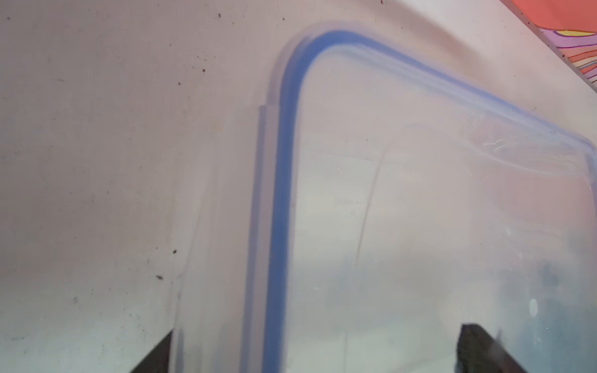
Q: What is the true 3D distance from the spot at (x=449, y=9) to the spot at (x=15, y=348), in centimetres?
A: Roughly 31.0 centimetres.
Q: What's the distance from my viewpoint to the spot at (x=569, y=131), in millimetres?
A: Roughly 401 millimetres.
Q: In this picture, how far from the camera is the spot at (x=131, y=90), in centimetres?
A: Roughly 13.3 centimetres.
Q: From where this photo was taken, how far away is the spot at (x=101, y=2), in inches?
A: Roughly 5.0 inches.
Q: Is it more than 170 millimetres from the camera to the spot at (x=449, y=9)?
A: Yes.
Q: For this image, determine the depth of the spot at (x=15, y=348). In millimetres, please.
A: Roughly 118 millimetres.
